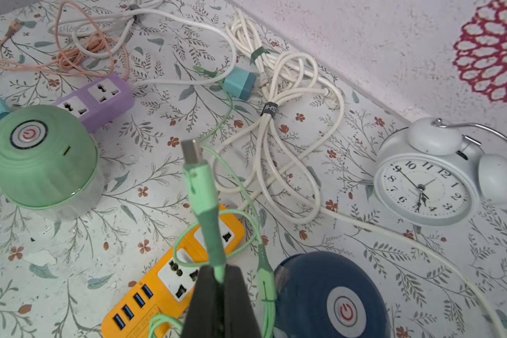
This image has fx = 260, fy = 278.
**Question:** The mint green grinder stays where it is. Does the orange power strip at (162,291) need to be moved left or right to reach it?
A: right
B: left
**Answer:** B

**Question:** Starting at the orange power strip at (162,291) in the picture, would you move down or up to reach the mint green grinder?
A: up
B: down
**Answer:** A

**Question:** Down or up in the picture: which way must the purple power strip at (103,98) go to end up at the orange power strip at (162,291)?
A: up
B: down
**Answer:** B

